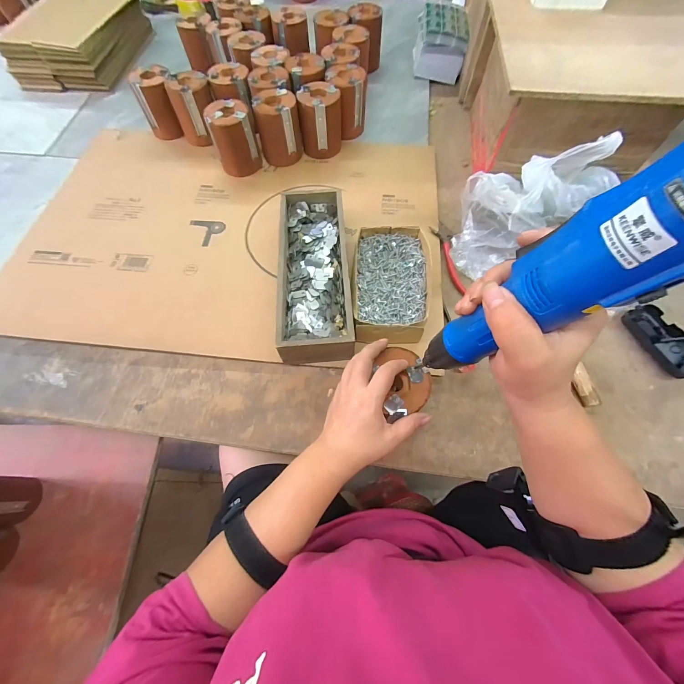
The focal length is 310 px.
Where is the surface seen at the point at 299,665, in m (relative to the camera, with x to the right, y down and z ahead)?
(-0.022, 0.170, 0.163)

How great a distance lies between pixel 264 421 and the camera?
423 millimetres

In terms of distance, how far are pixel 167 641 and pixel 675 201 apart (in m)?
0.37

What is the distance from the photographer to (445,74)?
716 mm

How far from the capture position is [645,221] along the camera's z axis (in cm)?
11.8

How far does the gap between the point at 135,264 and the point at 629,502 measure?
65.8 centimetres

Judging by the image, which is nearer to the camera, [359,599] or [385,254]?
[359,599]

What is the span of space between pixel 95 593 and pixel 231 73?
3.150 feet

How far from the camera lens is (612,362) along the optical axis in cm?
44.5

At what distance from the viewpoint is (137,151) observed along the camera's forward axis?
25.76 inches

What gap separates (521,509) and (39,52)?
116.0 centimetres

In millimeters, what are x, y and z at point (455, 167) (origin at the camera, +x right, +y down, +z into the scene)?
(228, -350, 623)

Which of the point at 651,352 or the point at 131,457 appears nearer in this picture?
the point at 651,352

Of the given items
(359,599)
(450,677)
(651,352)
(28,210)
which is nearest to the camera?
(450,677)

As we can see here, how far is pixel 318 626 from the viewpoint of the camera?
0.595 feet

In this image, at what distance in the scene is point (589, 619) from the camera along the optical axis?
18.6 cm

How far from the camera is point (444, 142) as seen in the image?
2.135 feet

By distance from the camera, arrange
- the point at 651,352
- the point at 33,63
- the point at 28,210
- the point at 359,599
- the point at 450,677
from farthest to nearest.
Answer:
the point at 33,63 > the point at 28,210 > the point at 651,352 > the point at 359,599 > the point at 450,677

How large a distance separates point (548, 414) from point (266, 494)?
24.7 cm

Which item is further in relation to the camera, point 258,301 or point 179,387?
point 258,301

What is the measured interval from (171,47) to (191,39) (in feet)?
0.75

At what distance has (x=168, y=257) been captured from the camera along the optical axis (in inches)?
20.44

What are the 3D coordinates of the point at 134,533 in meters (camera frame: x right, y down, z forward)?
(-0.382, 0.353, 0.571)
